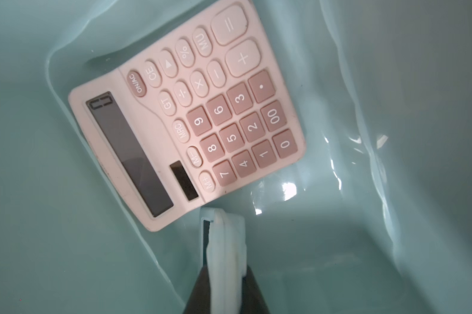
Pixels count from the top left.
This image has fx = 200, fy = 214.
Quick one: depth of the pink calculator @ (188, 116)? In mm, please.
144 millimeters
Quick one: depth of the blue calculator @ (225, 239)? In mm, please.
78 millimeters
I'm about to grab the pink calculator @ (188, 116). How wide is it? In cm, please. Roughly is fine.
14 centimeters
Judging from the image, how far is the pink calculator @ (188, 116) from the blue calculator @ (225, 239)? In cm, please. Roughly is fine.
9 centimeters
